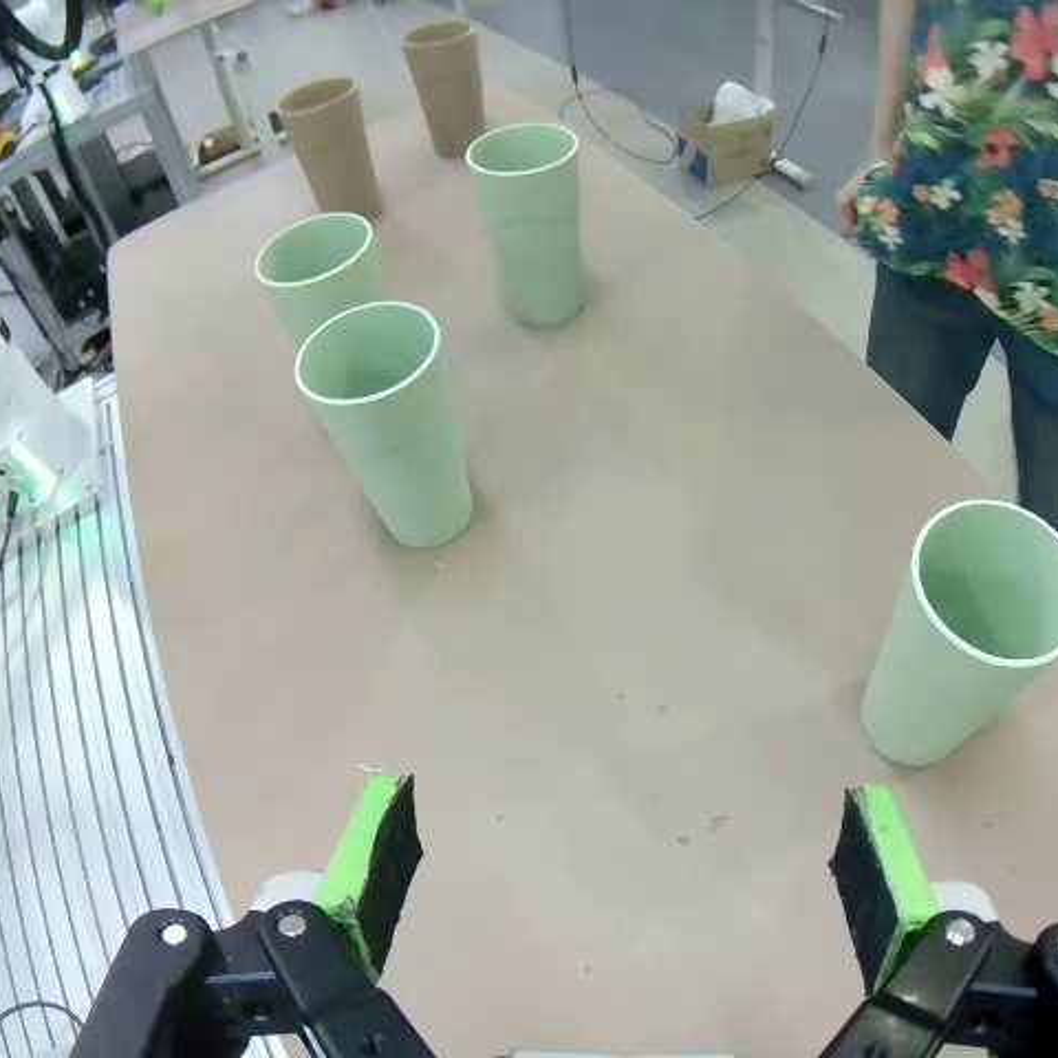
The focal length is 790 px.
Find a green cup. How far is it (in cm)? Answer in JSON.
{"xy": [395, 402], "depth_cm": 42.3}
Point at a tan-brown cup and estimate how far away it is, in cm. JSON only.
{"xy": [322, 115], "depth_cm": 67.3}
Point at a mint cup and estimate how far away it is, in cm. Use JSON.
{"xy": [988, 611], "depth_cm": 37.8}
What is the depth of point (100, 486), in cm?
81.8
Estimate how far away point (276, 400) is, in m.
0.66
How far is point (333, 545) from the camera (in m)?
0.56
